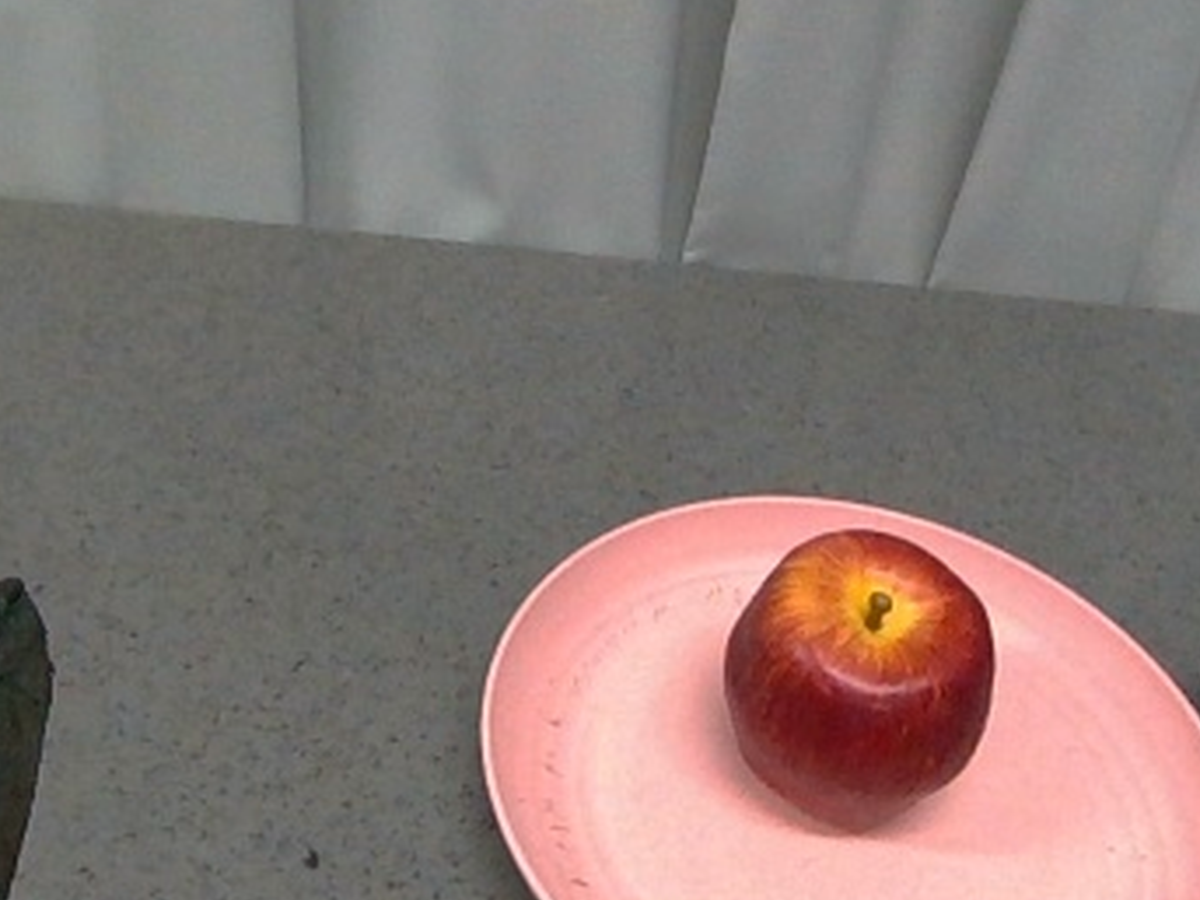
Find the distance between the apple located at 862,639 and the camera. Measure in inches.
15.7 inches
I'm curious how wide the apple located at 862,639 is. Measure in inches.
3.3 inches
